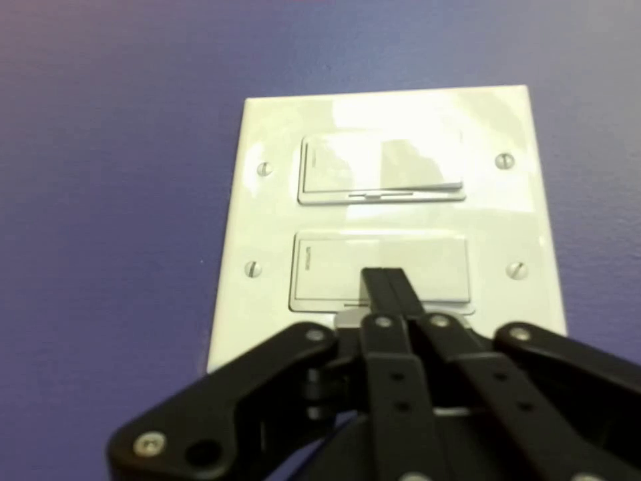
Determine whether the point at (159, 240) is located at a distance greater than 30 centimetres from the camera.
=> no
Determine whether the point at (221, 249) is located at a distance greater than 10 centimetres from the camera.
=> yes
Determine whether the point at (169, 434) is located at a distance greater than 10 centimetres from the camera.
=> no
Determine whether the point at (566, 99) is located at a distance greater than 10 centimetres from the camera.
=> yes
Determine whether the point at (562, 71) is located at a distance greater than 10 centimetres from the camera.
=> yes
Determine whether the point at (360, 192) is located at a distance greater than 30 centimetres from the camera.
=> no
